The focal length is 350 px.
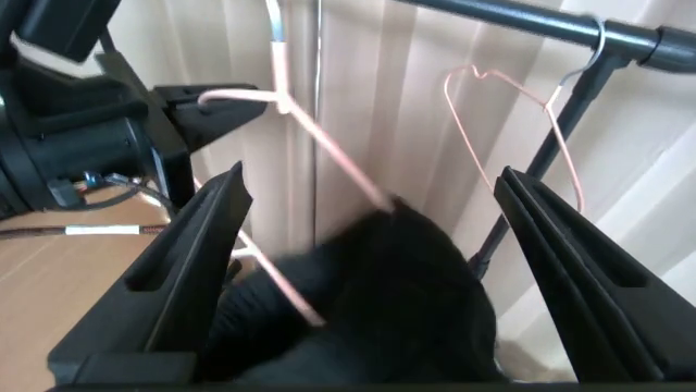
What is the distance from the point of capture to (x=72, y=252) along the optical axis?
1347 mm

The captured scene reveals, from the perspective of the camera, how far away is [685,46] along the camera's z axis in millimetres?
283

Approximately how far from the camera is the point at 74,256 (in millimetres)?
1334

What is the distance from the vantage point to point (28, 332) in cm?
114.2

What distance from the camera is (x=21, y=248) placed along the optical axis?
133.6 cm

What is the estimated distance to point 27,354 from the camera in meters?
1.098

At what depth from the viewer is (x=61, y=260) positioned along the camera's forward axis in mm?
1319

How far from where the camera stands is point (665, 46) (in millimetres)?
286
